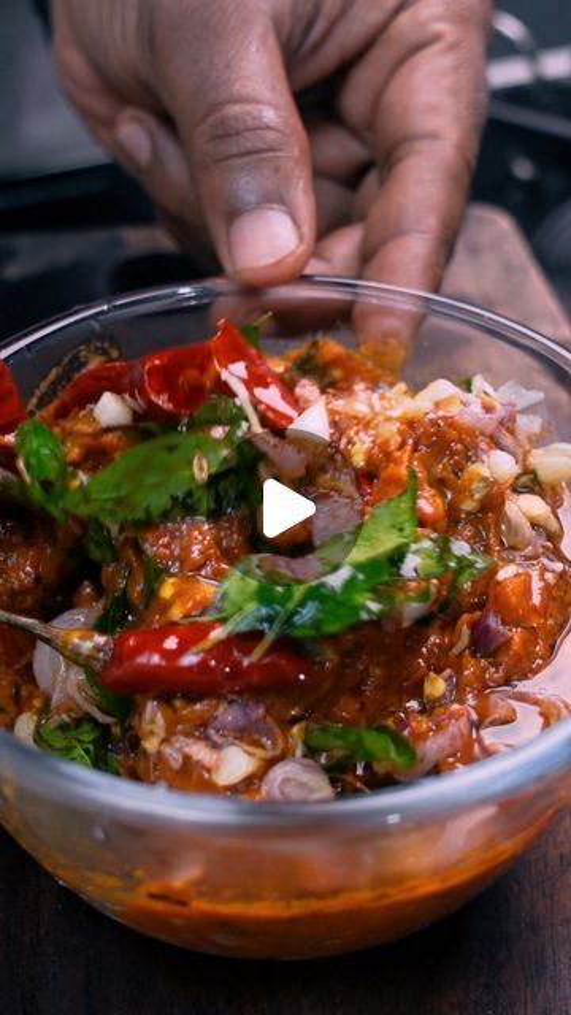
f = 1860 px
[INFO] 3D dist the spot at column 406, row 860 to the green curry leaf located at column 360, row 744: 24 mm
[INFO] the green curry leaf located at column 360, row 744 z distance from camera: 369 mm
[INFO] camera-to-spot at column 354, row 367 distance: 497 mm
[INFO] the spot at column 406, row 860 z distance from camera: 364 mm
